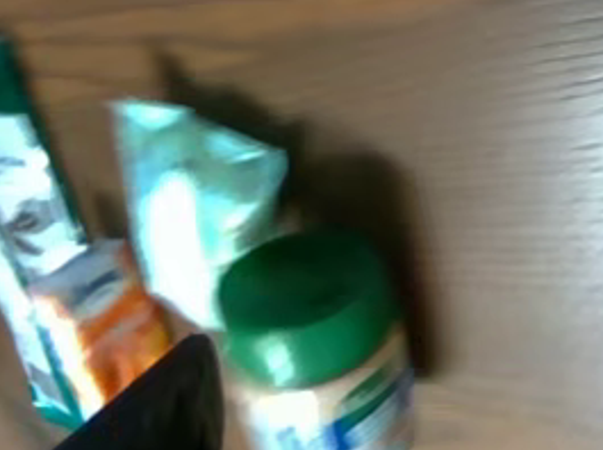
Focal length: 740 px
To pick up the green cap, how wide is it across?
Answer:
About 6 cm
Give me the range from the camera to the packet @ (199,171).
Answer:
About 29 cm
